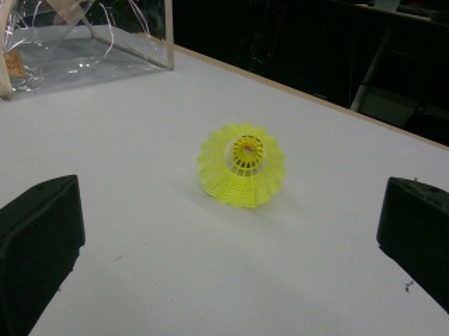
Q1. If some code reports x(the yellow shuttlecock at (240, 158)) < x(the small brown tag at (13, 59)) for this photo, which way across the image, right or left, does its x-axis run?
A1. left

Q2. If the robot turns its camera a little to the left, does the small brown tag at (13, 59) move toward the middle of the view?
A2. yes

